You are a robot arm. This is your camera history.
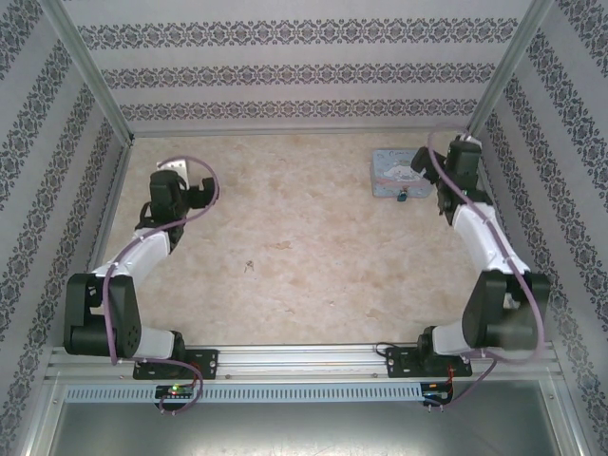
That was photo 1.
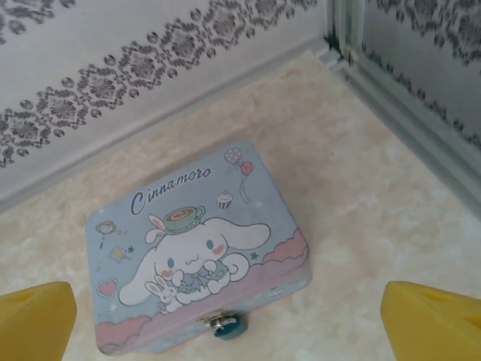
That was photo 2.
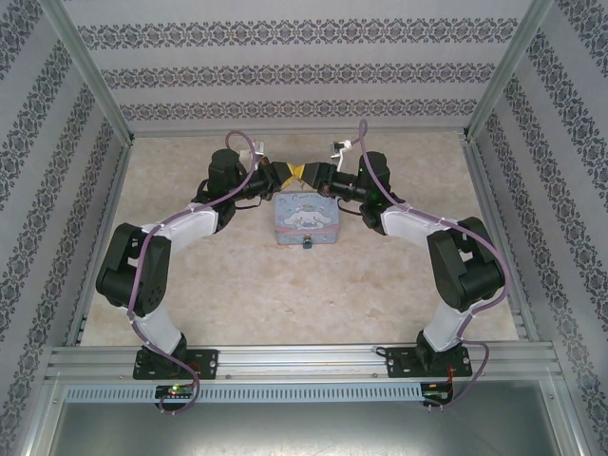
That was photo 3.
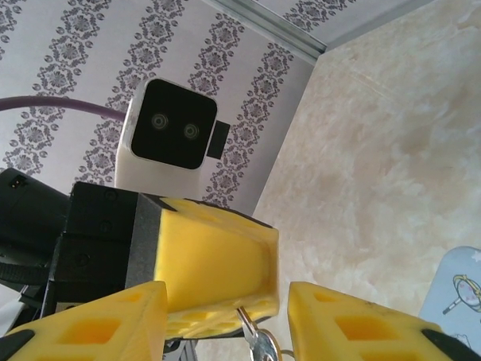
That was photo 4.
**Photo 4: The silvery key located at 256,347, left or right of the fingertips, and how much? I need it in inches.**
0.3 inches to the right

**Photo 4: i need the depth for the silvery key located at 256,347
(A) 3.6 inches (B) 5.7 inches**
A

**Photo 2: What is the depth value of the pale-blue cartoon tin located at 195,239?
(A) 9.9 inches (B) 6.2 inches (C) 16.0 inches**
A

